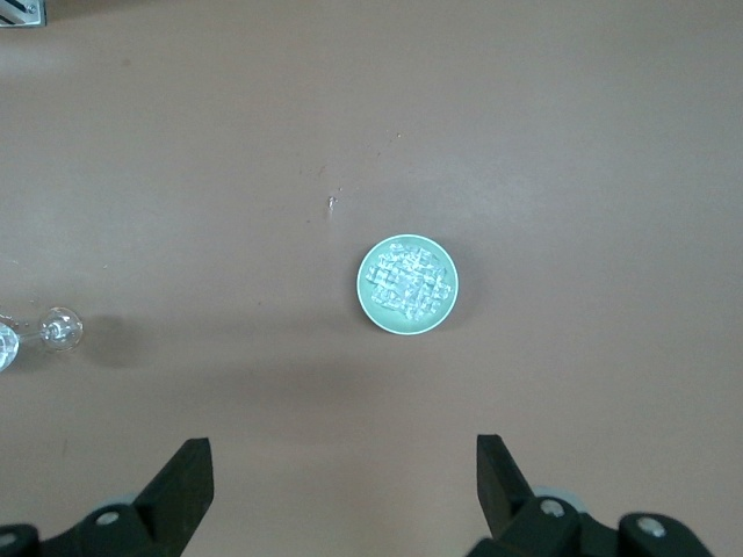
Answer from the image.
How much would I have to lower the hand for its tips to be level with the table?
0.495 m

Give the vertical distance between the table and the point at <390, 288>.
0.025 m

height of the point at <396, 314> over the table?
0.026 m

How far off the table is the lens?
0.652 m

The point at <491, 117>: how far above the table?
0.000 m

